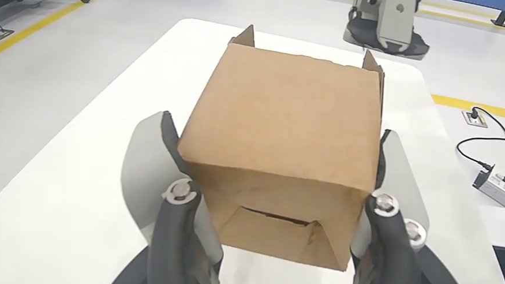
Please work out how wide the brown cardboard carton near (290, 119) is. I need it in metres.
Answer: approx. 0.076 metres
At what distance from the camera does the brown cardboard carton near (290, 119) appear, in metres?
Answer: approx. 0.115 metres
